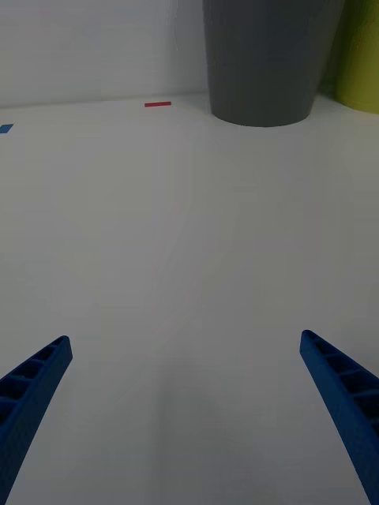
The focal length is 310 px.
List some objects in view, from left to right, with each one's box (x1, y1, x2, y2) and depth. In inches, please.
1. gray bucket: [204, 0, 345, 126], 14.9 in
2. yellow bucket: [335, 0, 379, 114], 18.0 in

